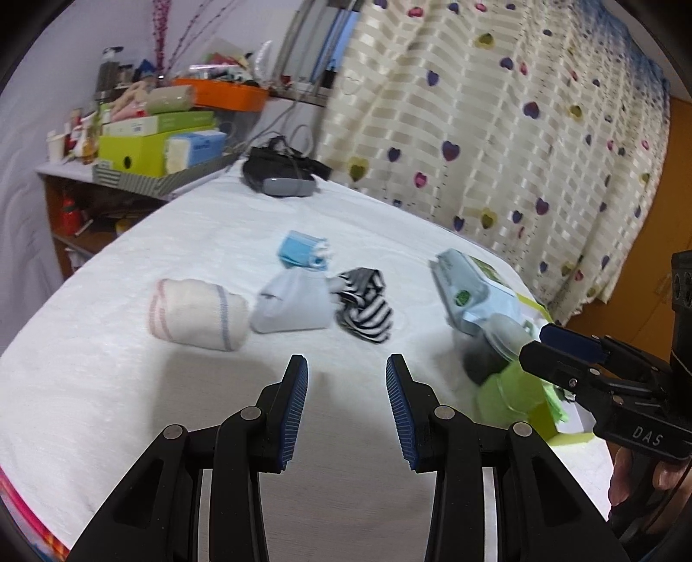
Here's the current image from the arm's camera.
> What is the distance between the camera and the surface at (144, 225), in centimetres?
About 26.7cm.
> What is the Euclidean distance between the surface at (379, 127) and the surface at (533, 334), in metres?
About 0.636m.
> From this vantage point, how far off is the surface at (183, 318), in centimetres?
About 15.9cm.
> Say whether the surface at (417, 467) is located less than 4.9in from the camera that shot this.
Yes.
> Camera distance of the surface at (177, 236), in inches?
About 10.8in.
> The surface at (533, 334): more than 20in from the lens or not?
No.
